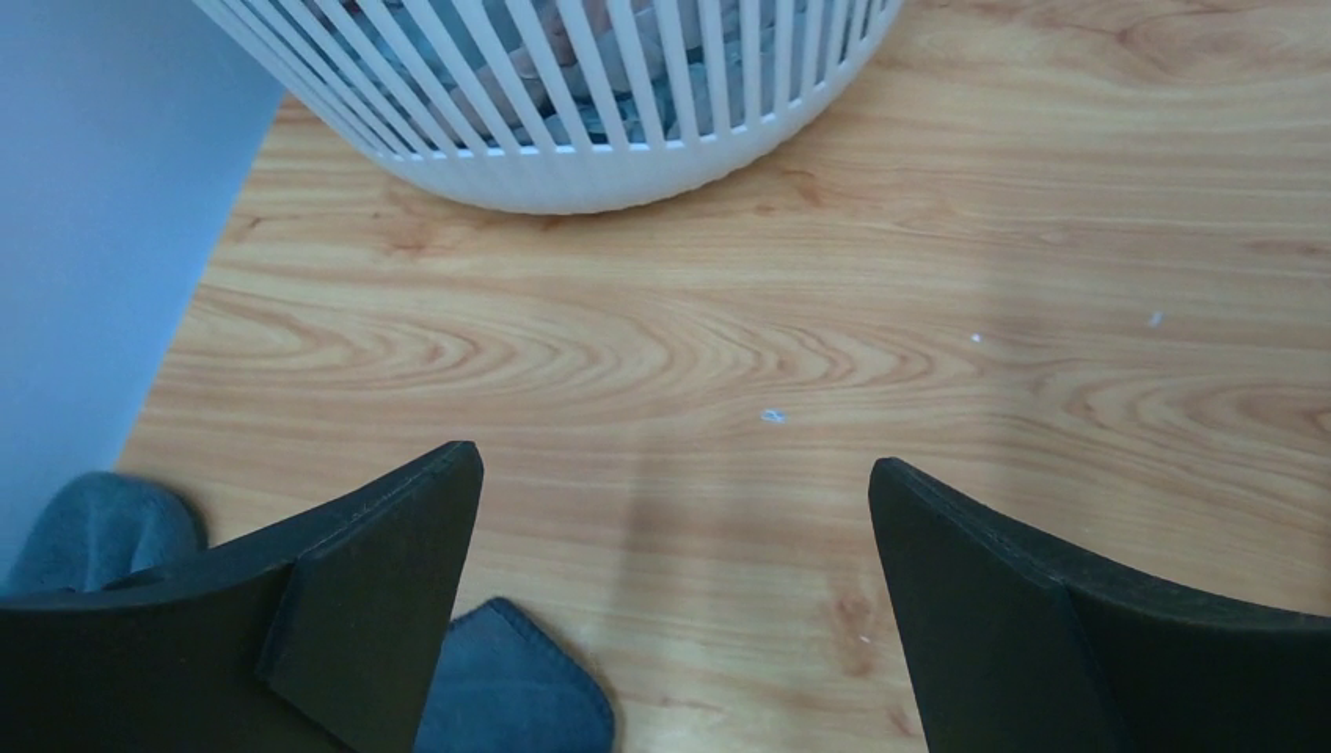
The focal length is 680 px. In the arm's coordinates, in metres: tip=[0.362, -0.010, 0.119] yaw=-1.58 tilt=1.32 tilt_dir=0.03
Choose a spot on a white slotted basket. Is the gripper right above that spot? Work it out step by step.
White slotted basket: at (539, 105)
Where the gripper would land: (724, 558)
Gap right in the picture: about -0.048 m
Gap up in the picture: about 0.125 m
Picture right, in the arm's axes = (cos(yaw), sin(yaw)) = (cos(-1.58), sin(-1.58)) = (-0.009, -1.000)
Picture up, in the arm's axes = (-sin(yaw), cos(yaw)) = (1.000, -0.009)
Move = gap right * picture right + gap up * picture up = -0.048 * (-0.009, -1.000) + 0.125 * (1.000, -0.009) = (0.125, 0.047) m
New position = tip + move = (0.362, -0.010) + (0.125, 0.047) = (0.487, 0.037) m
Length of the move = sqrt(0.125^2 + 0.047^2) = 0.134 m
Lined up (within 0.02 m)? 0.134 >= 0.02, so no
